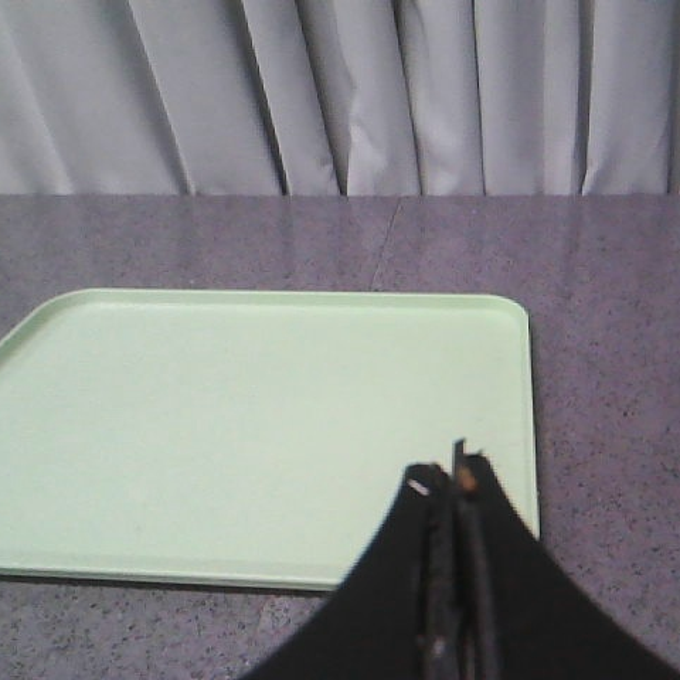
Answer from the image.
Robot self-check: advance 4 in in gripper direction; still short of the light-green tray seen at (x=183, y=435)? Yep
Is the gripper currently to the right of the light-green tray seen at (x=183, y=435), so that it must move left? Yep
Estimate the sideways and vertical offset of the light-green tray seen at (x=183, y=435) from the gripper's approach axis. 6.2 in to the left, 5.5 in down
